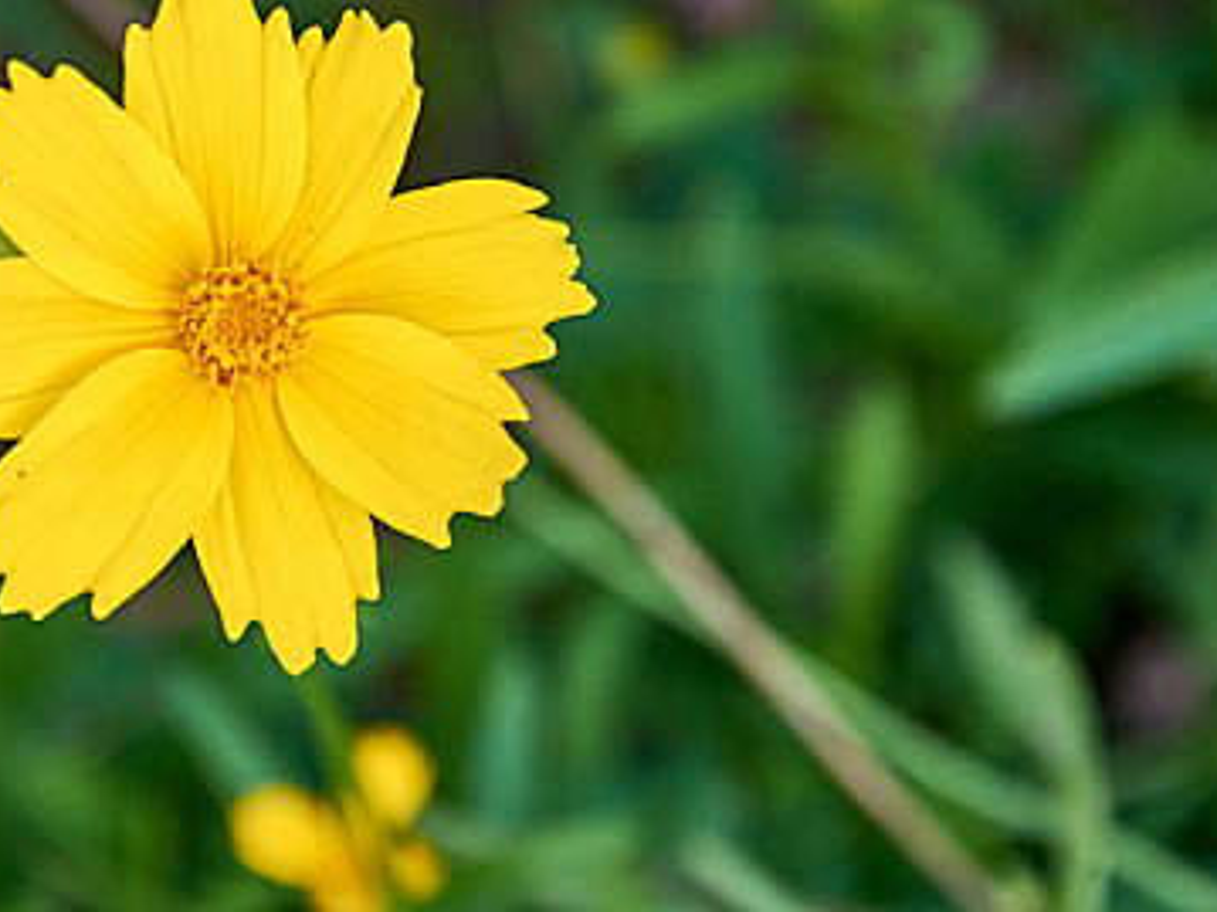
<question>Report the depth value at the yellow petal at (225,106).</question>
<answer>~21.6 cm</answer>
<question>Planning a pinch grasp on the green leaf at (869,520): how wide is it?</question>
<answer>~1.0 cm</answer>
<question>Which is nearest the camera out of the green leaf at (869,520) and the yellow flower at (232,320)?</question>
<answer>The yellow flower</answer>
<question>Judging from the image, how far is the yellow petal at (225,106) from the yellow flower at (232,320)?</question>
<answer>~1.7 cm</answer>
